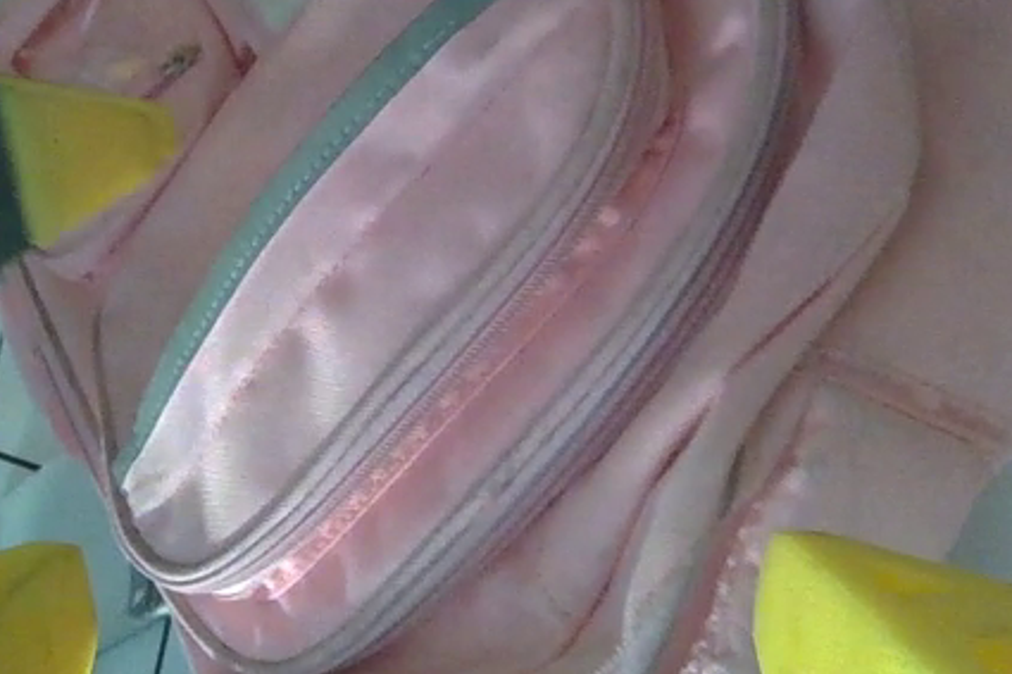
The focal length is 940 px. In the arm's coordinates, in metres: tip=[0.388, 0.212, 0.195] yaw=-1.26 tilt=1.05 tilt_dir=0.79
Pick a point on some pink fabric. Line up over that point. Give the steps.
Pink fabric: pixel (886, 225)
Going straight down, the gripper lands at: (764, 608)
Offset right in the image ≈ 0.030 m
Offset up in the image ≈ 0.067 m
Image right, in the arm's axes = (cos(yaw), sin(yaw)) = (cos(-1.26), sin(-1.26)) = (0.306, -0.952)
Image up, in the arm's axes = (-sin(yaw), cos(yaw)) = (0.952, 0.306)
Move = offset right * image right + offset up * image up = 0.030 * (0.306, -0.952) + 0.067 * (0.952, 0.306) = (0.073, -0.008) m
New position = tip + move = (0.388, 0.212) + (0.073, -0.008) = (0.461, 0.204) m
Distance to move = sqrt(0.073^2 + (-0.008)^2) = 0.073 m
Lined up before moving (within 0.02 m)? 0.073 >= 0.02, so no
